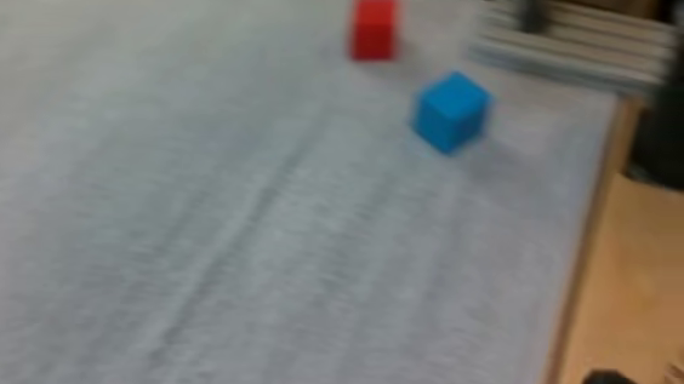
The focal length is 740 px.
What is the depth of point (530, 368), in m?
0.40
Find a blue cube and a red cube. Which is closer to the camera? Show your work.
Blue cube: at (450, 110), depth ≈ 47.2 cm
Red cube: at (372, 28), depth ≈ 53.4 cm
Depths: 47.2 < 53.4
Closer to the camera: blue cube
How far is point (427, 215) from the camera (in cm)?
46.5
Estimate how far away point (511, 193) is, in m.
0.47
